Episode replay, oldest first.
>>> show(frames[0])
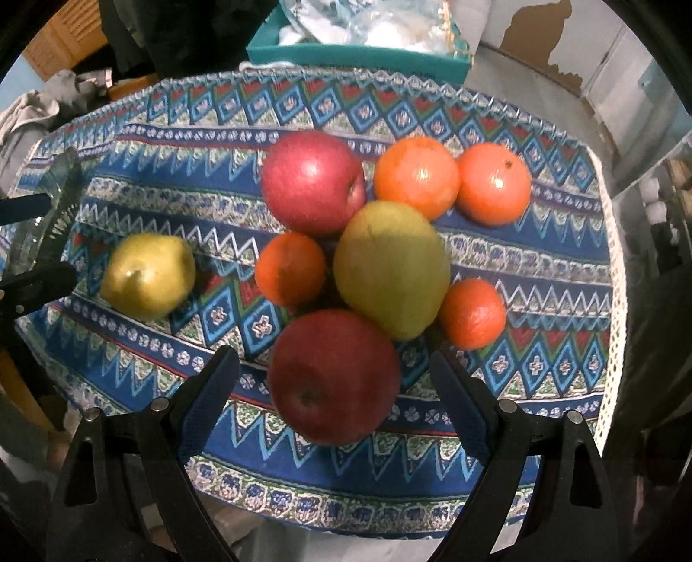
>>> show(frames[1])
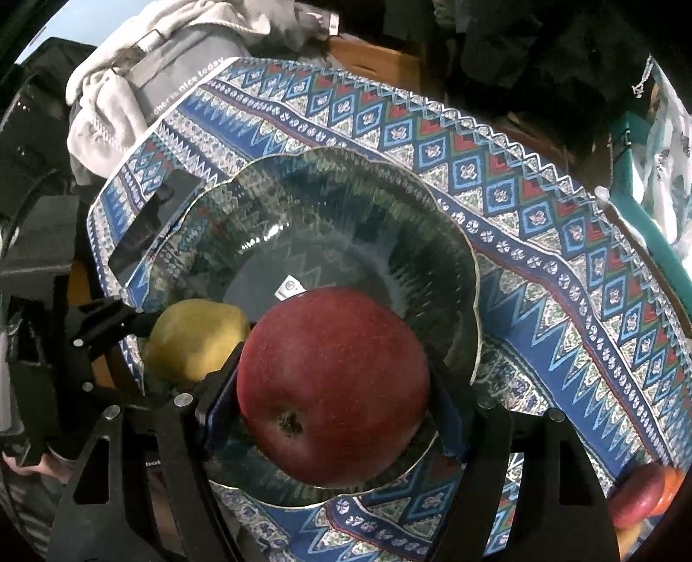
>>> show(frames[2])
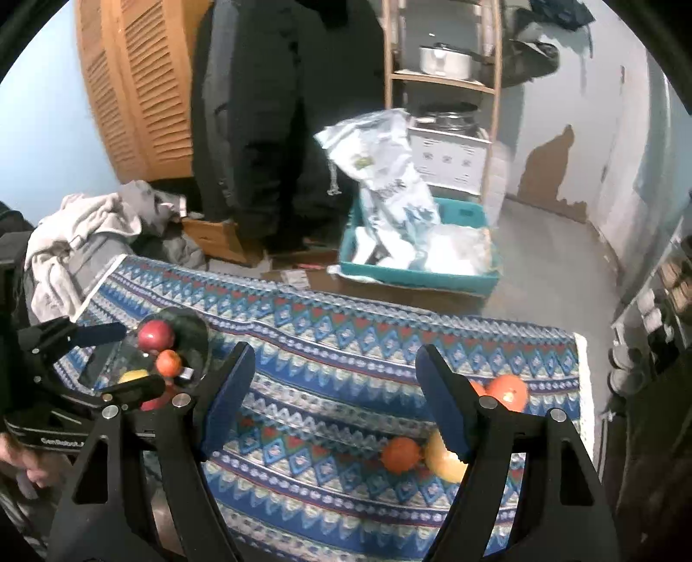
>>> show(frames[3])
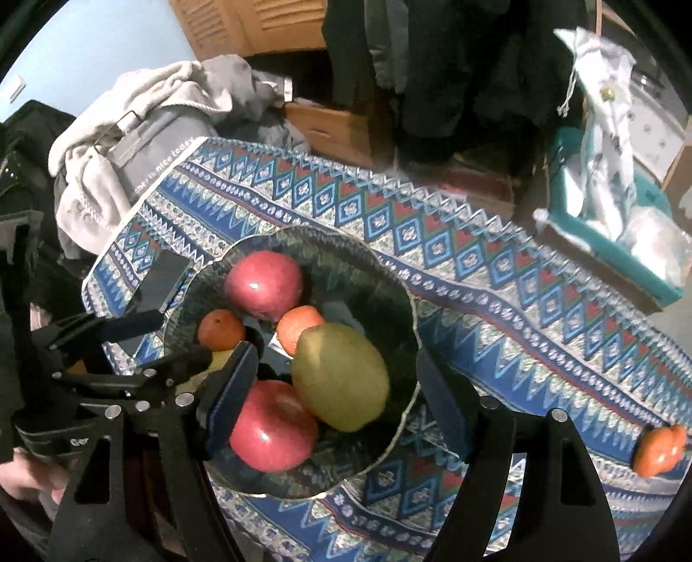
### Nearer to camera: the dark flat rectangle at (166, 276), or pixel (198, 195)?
The dark flat rectangle at (166, 276).

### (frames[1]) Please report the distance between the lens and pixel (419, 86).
~52.3 cm.

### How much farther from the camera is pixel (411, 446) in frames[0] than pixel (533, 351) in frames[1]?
2.2 cm.

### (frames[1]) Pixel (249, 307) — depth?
~21.1 cm.

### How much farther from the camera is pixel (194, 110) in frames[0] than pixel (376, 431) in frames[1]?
15.7 cm.

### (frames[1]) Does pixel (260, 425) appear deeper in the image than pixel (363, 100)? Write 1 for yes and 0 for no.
0

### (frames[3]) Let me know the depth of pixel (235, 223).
~33.5 cm.

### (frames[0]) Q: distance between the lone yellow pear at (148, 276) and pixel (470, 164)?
~23.3 cm.

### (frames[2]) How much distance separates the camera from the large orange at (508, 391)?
~27.7 cm.

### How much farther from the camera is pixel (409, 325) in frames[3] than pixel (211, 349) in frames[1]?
3.2 cm.

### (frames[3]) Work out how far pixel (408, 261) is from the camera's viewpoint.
~26.1 cm.

